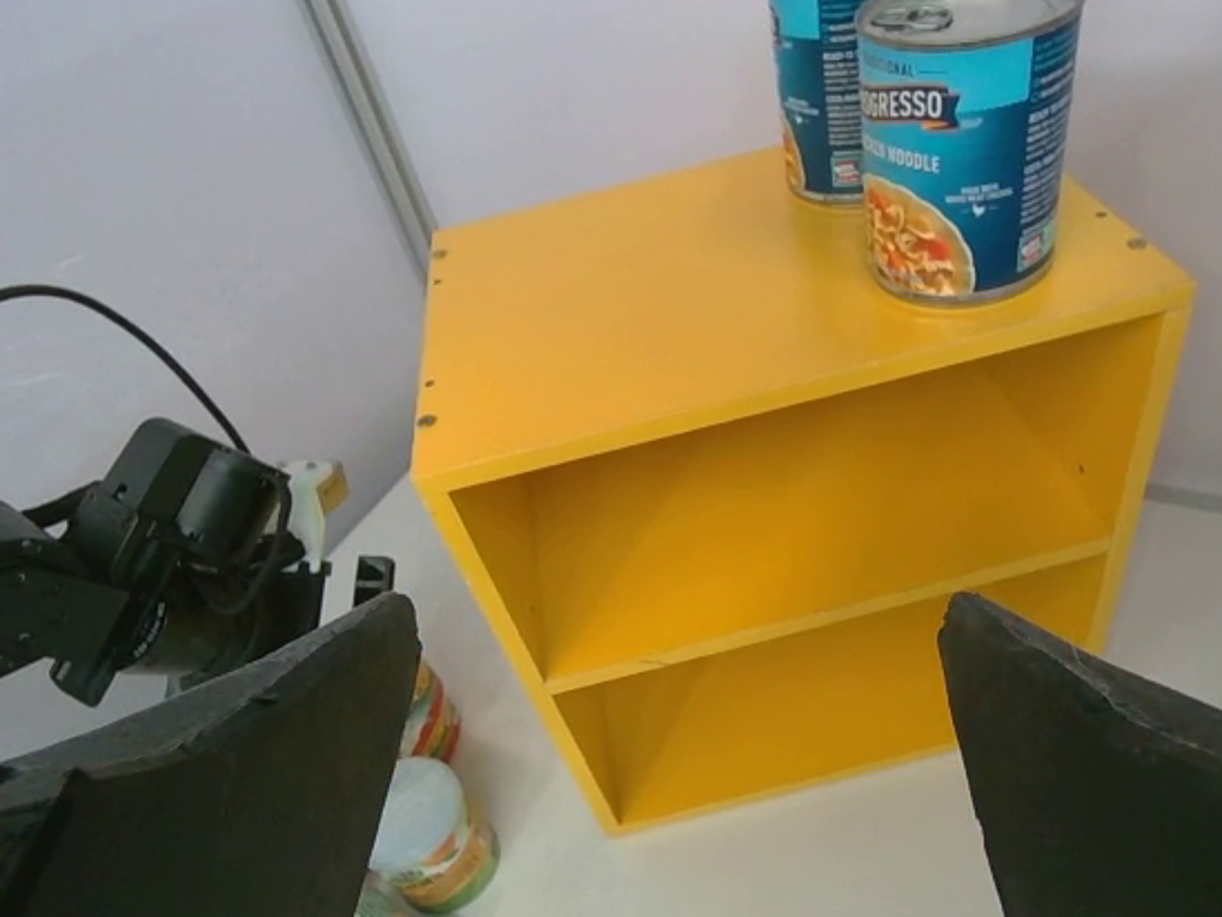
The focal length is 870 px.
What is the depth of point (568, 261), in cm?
48.1
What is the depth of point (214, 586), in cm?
42.3
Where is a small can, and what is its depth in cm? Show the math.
Location: (971, 56)
Edge pixels: (864, 140), (1065, 140)
Size in pixels = 1065 - 864 = 201 px
Real size ≈ 7.9 cm
Depth = focal length × real size / size in pixels = 870 × 7.9 / 201 = 34.2 cm
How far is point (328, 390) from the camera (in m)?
0.906
